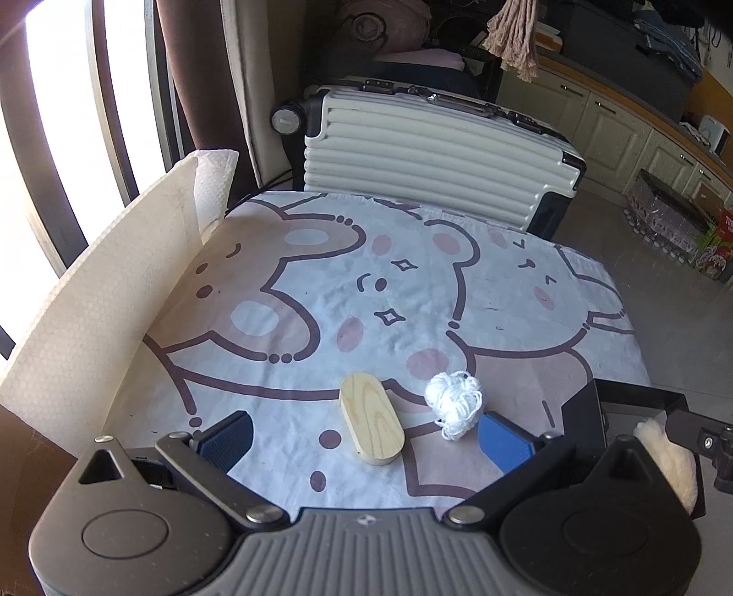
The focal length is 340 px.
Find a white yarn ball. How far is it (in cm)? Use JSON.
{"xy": [454, 398], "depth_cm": 31.7}
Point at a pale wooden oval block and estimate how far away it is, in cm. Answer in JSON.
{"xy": [372, 423], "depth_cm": 31.2}
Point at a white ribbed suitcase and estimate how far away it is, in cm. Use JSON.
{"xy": [411, 143], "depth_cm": 48.2}
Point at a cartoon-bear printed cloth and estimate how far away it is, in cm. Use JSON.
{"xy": [309, 290], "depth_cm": 43.2}
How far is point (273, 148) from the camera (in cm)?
52.5
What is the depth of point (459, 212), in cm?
56.8
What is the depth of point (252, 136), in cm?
47.3
